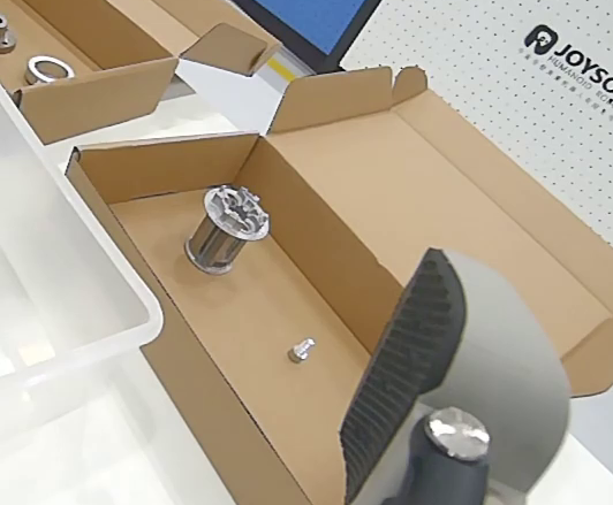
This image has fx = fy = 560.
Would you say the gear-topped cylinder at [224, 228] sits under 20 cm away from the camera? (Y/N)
N

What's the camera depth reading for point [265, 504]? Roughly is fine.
32 cm

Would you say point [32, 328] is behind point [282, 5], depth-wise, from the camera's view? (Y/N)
N

